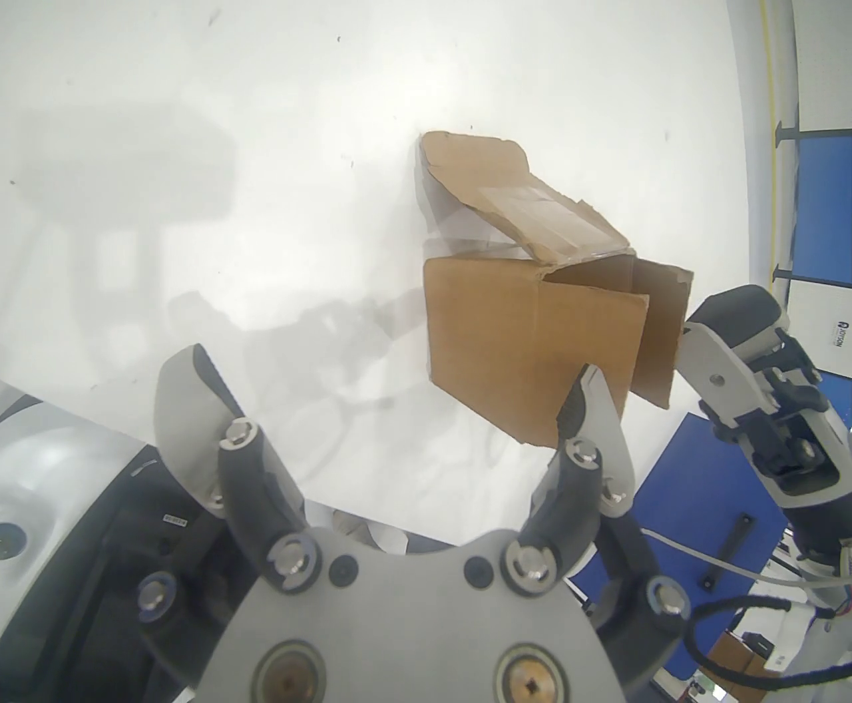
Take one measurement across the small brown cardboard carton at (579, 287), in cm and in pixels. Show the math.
True size ≈ 12.2 cm
Opposite edges: (425, 290), (690, 285)
Apparent size = sqrt((690 - 425)^2 + (290 - 285)^2) = 265 px
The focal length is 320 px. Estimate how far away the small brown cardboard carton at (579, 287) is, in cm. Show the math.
Depth = focal length * true size / apparent size = 320 * 12.2 / 265 = 14.7 cm
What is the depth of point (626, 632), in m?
0.062
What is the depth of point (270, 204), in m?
0.138
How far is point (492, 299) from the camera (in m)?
0.139
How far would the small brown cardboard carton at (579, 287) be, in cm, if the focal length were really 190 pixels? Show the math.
Depth = focal length * true size / apparent size = 190 * 12.2 / 265 = 8.7 cm
